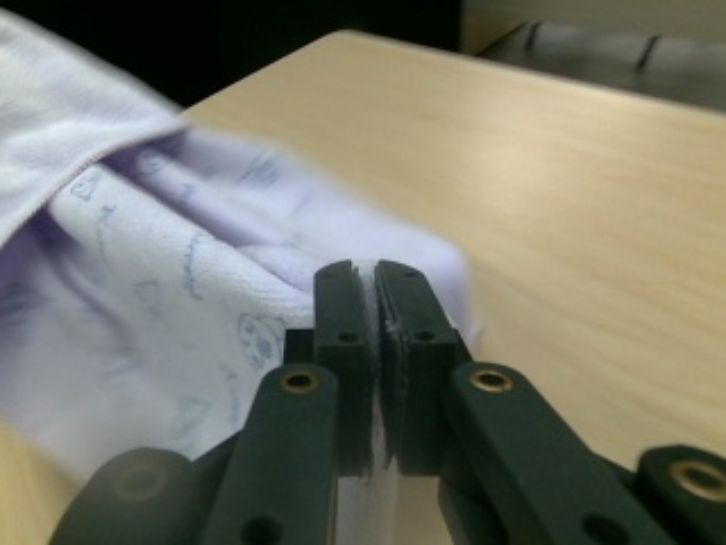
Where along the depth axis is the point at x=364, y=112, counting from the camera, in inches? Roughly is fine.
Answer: 19
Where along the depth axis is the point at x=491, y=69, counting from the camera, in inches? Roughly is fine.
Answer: 20
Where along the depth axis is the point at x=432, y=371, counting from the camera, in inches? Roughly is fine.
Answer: 3
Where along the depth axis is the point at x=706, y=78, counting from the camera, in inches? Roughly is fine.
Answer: 60
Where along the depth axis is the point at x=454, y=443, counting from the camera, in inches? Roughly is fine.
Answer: 3
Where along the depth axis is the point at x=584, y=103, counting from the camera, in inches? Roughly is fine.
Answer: 17
